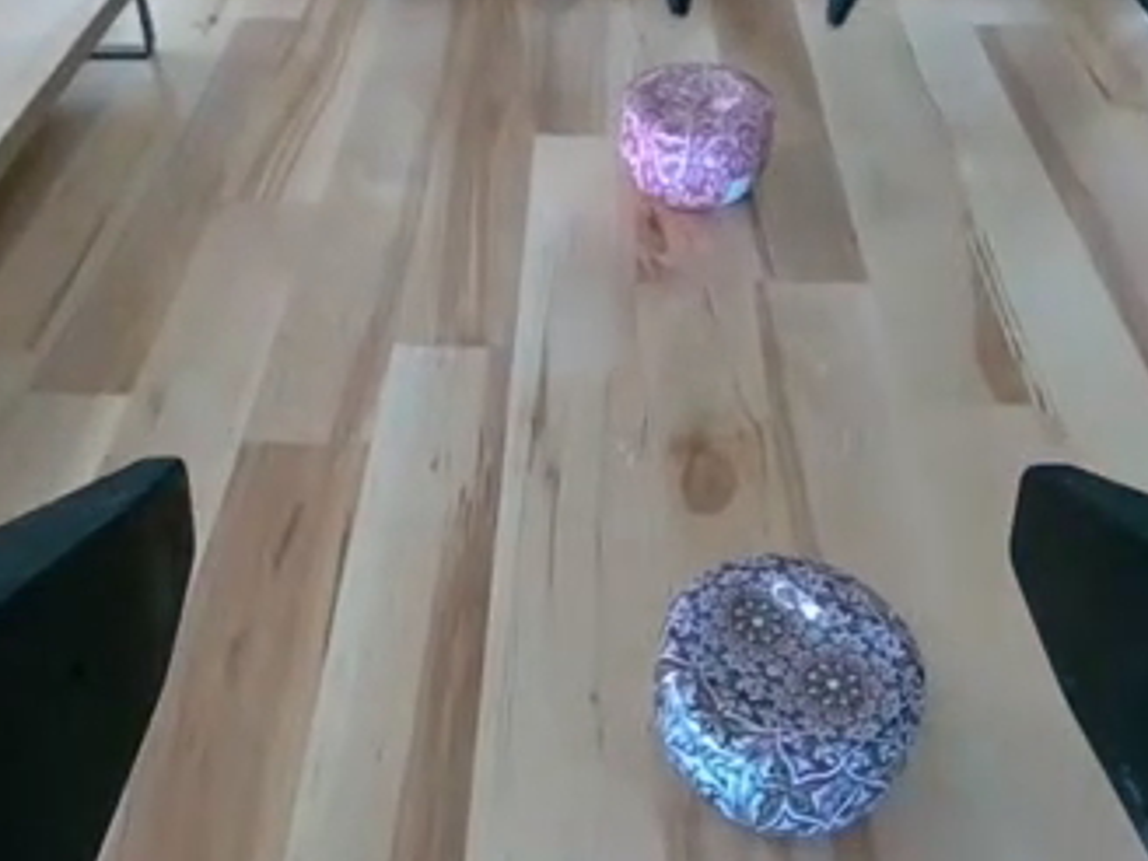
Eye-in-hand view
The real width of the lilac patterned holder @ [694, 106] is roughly 61 millimetres.
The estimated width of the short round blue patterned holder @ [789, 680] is 61 millimetres.
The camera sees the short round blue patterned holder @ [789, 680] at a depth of 263 millimetres.
